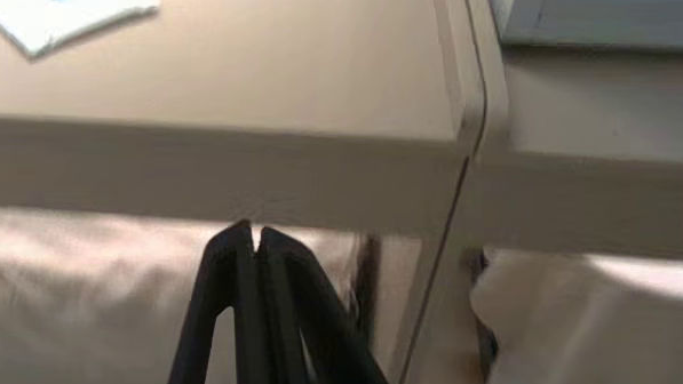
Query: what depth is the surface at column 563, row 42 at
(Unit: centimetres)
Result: Somewhere near 61.2 cm.
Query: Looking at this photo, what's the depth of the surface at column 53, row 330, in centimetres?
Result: 82.9 cm or so.
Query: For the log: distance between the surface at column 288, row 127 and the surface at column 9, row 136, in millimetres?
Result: I get 203 mm.
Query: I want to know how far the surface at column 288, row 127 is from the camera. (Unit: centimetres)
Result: Depth: 52.8 cm.
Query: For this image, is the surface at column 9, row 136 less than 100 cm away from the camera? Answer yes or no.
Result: Yes
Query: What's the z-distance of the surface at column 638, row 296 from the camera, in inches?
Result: I'd say 31.8 in.
